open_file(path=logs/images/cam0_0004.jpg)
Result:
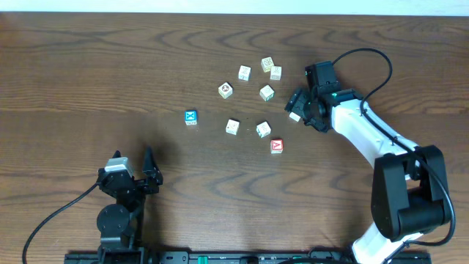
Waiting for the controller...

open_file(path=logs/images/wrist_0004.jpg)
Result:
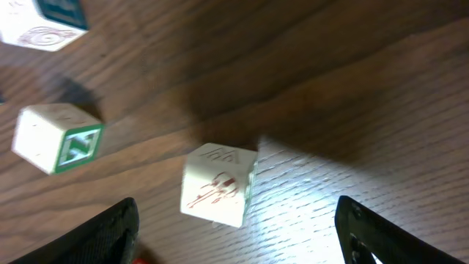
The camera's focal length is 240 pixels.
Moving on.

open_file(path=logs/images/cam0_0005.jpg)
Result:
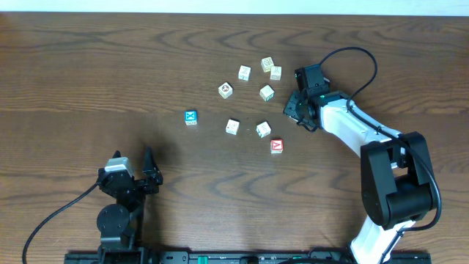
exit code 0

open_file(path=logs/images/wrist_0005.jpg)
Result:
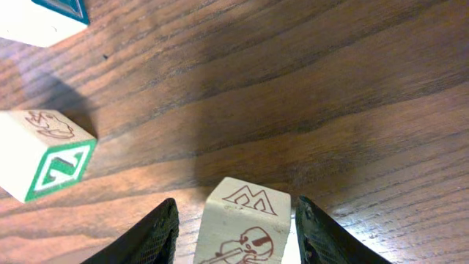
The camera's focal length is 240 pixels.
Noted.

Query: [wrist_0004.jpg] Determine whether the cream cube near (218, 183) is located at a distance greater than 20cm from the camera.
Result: no
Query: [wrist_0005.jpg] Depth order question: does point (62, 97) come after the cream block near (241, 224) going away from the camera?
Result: yes
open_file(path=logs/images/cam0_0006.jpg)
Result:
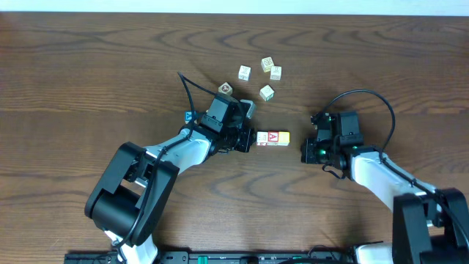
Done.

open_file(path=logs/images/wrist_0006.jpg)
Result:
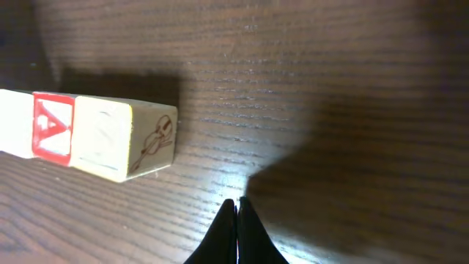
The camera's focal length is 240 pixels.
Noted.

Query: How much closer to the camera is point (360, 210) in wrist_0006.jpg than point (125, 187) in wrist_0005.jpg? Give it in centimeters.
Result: 4.0
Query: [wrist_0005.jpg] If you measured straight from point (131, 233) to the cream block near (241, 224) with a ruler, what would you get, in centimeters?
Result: 3.5
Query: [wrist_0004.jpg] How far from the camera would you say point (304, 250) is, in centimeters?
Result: 13.6
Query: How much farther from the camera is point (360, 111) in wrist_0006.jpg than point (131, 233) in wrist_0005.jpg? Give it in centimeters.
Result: 2.0
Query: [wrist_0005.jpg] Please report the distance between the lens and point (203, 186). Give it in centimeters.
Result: 11.7
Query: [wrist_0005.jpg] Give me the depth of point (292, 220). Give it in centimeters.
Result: 10.8
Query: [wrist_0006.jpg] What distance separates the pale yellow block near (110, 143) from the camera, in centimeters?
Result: 9.0
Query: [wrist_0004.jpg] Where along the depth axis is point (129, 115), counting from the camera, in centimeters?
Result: 15.1
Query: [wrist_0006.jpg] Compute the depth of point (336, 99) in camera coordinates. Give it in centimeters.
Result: 8.9
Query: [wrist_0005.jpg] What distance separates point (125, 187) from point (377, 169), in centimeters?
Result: 12.2
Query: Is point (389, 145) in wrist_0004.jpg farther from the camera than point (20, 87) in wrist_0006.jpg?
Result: no
